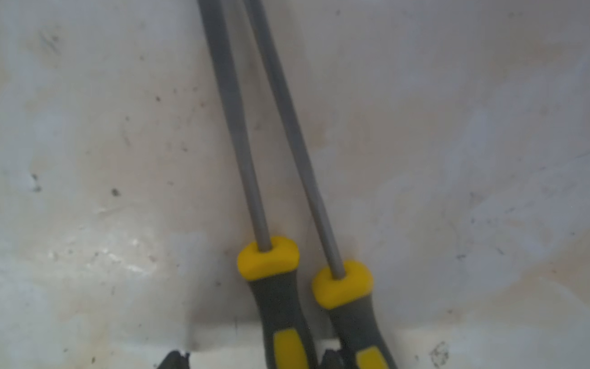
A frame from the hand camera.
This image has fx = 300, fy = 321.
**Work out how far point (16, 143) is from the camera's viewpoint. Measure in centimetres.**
6.7

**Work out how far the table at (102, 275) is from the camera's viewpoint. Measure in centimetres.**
8.3

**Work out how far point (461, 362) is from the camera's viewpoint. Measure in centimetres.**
11.6

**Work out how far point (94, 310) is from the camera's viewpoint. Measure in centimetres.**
8.6

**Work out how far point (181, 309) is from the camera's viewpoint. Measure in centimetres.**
9.0

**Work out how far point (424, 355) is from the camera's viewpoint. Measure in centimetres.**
11.2

